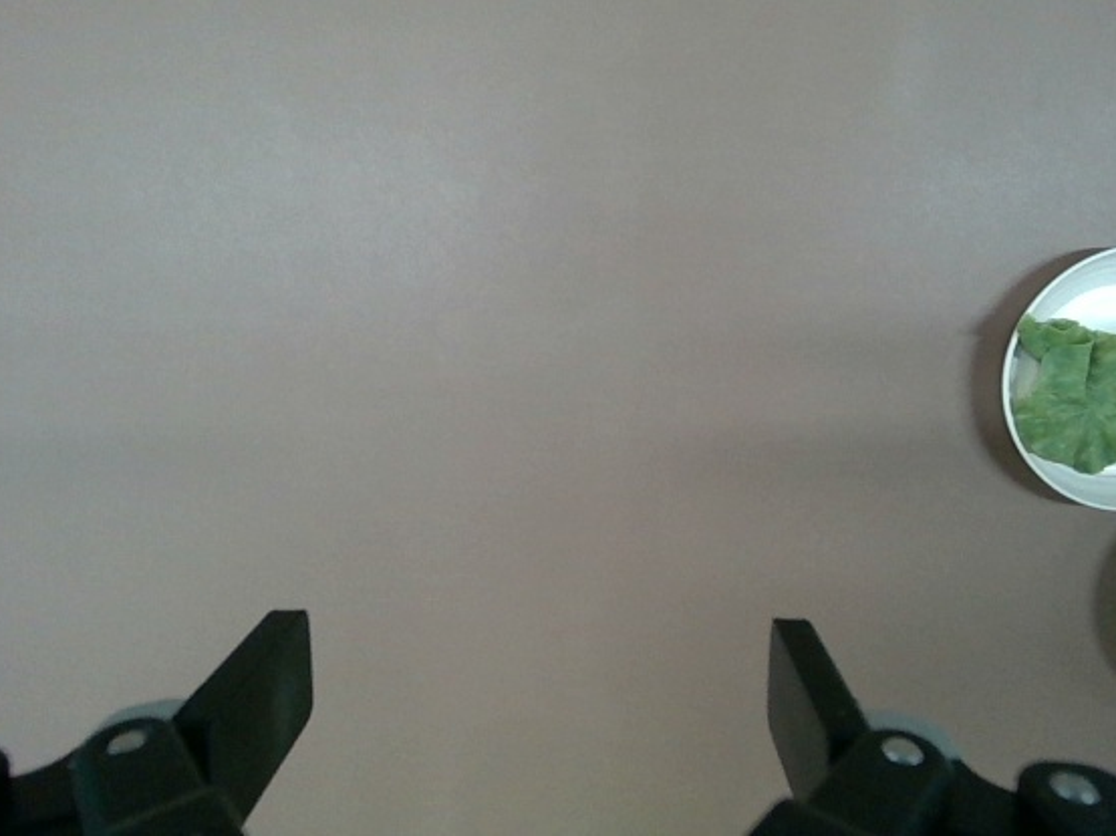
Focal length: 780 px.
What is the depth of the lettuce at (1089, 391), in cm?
58.9
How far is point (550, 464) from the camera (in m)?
0.609
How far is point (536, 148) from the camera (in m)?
0.581
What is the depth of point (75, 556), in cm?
62.5
